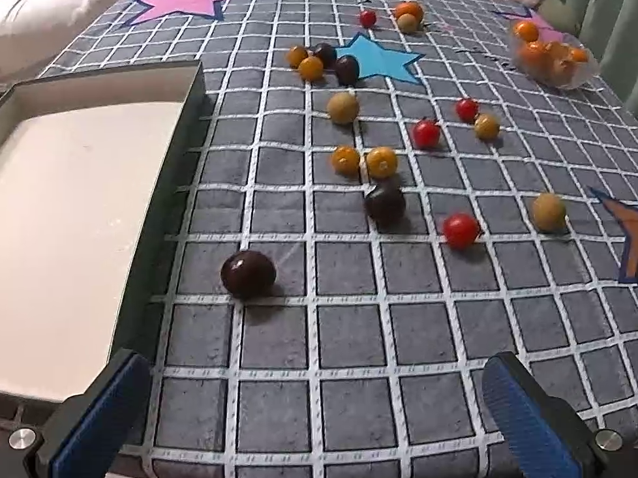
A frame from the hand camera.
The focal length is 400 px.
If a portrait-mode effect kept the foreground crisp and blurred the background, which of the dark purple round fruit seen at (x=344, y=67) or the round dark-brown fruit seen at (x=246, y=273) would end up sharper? The round dark-brown fruit.
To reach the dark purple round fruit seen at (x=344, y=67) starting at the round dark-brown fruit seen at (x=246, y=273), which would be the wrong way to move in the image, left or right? Left.
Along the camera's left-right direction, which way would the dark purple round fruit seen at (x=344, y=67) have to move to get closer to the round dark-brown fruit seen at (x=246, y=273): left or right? Left.
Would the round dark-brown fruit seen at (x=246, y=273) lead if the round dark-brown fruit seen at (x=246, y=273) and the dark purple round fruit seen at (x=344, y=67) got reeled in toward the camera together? Yes.
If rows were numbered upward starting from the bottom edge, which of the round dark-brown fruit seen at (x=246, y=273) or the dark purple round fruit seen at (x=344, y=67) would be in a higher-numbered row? The dark purple round fruit.
